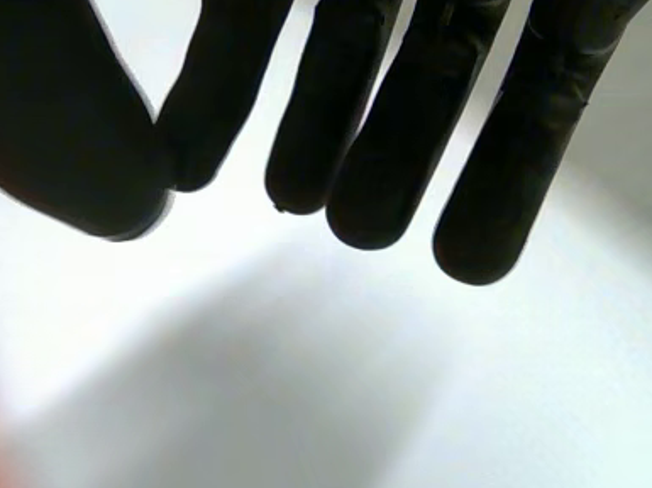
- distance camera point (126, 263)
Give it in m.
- Roughly 0.25 m.
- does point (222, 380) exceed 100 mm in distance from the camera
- Yes
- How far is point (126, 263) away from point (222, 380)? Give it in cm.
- About 6 cm, straight-line.
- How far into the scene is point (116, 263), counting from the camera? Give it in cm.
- The depth is 25 cm.
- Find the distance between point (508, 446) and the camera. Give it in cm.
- Roughly 28 cm.
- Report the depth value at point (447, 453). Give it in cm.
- Its depth is about 26 cm.
